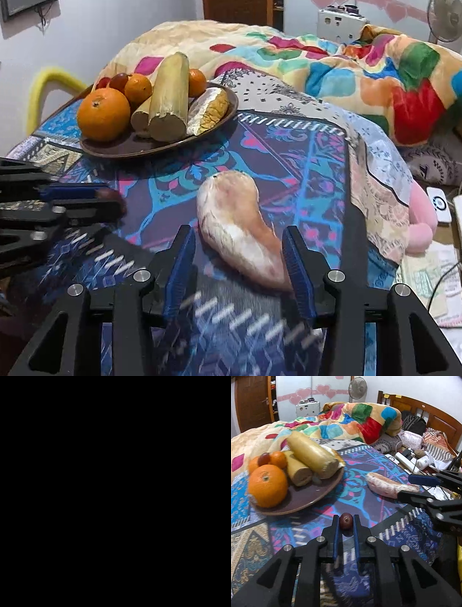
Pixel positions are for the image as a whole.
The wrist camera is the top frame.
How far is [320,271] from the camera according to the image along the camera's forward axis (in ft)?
0.268

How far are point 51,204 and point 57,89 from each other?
142.9 cm

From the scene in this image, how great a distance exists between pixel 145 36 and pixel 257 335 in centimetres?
91.9

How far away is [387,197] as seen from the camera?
341mm

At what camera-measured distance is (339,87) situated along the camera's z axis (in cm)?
43.7

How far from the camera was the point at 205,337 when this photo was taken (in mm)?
105

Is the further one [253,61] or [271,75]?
[253,61]

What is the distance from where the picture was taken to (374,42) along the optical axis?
63.1 cm

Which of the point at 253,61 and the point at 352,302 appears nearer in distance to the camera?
the point at 352,302

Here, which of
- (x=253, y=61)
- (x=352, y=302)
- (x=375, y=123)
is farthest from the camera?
(x=253, y=61)

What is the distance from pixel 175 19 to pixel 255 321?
264.2 centimetres

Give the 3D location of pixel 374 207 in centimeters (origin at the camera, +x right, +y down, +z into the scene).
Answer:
(23.8, 3.6, 32.9)

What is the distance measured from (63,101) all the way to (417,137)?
5.526 feet

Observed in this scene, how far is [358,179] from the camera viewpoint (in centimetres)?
19.2

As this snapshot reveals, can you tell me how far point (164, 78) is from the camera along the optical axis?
0.663 feet

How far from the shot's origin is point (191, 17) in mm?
2170

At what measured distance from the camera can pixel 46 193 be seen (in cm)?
12.2

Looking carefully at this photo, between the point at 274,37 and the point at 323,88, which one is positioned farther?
the point at 274,37

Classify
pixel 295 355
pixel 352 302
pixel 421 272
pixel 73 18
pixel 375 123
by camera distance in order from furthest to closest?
pixel 73 18 > pixel 375 123 > pixel 421 272 > pixel 295 355 > pixel 352 302

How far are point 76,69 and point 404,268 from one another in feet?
5.762

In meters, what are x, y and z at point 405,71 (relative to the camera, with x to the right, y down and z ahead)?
(0.471, -0.309, 0.432)

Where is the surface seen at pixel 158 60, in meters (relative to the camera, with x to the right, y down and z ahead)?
(-0.218, -0.371, 0.579)

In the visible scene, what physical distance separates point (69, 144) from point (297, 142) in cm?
29.3
